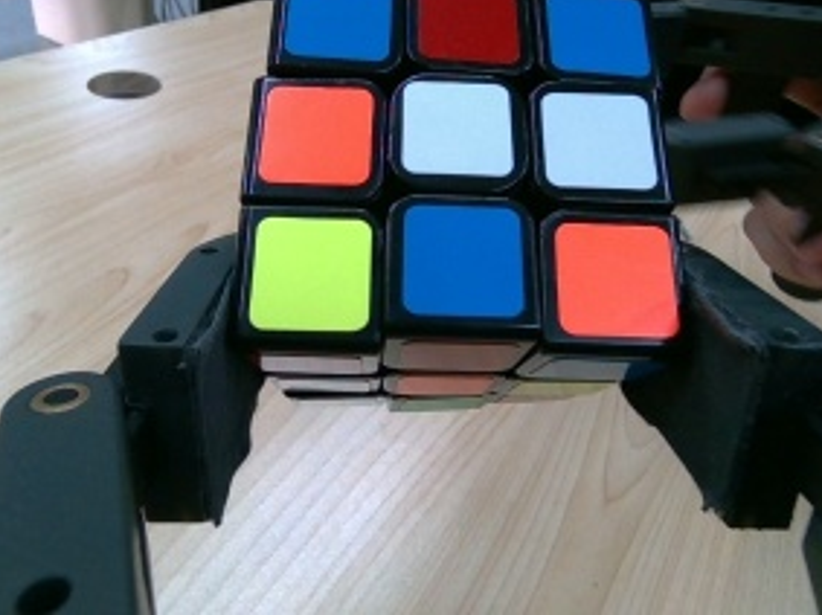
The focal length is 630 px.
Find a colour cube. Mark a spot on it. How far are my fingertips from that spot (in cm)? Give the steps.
Where the fingertips would meet: at (430, 308), depth: about 11.4 cm
Colour cube: at (460, 274), depth: about 7.5 cm
Forward = object depth - fingertip depth = 7.5 - 11.4 = -3.9 cm
Right of the fingertips: about 0.0 cm
Down from the fingertips: about -0.7 cm
Total distance = sqrt(forward^2 + right^2 + down^2) = sqrt((-3.9)^2 + 0.0^2 + (-0.7)^2) = 4.0 cm
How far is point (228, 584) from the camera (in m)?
0.185
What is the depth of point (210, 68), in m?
0.482
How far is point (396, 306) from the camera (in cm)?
7.5
